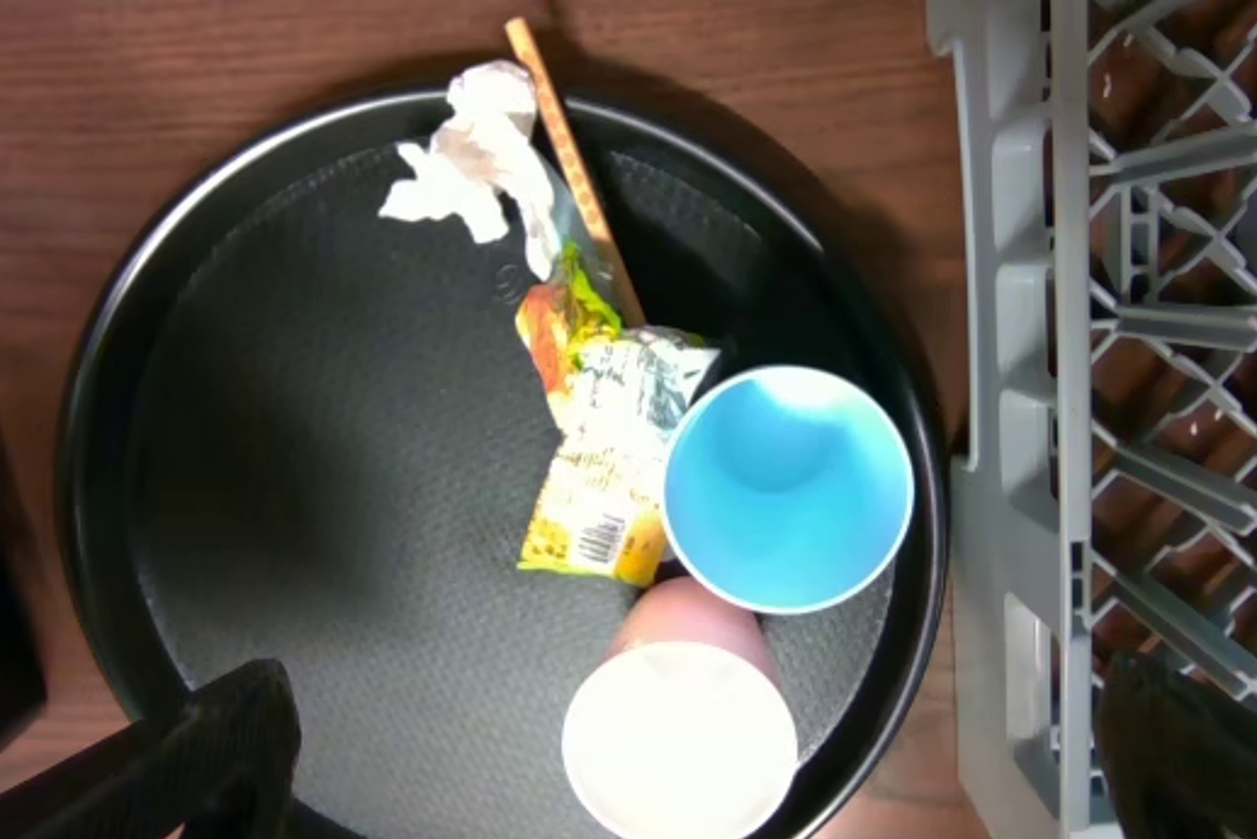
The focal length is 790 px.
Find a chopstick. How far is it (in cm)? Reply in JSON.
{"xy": [630, 314], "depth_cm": 29.3}
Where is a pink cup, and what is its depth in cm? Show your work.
Pixel: (679, 728)
Edge pixels: (600, 668), (786, 792)
Size in pixels = sqrt((786 - 600)**2 + (792 - 668)**2) = 224 px
Real size ~ 7.4 cm
Distance = focal length * real size / size in pixels = 790 * 7.4 / 224 = 26.1 cm
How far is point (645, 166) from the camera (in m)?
0.30
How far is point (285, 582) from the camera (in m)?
0.34
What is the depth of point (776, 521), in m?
0.29
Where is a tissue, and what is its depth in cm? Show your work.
Pixel: (477, 159)
Edge pixels: (468, 226), (527, 77)
Size in pixels = sqrt((527 - 468)**2 + (226 - 77)**2) = 160 px
Real size ~ 5.7 cm
Distance = focal length * real size / size in pixels = 790 * 5.7 / 160 = 28.1 cm
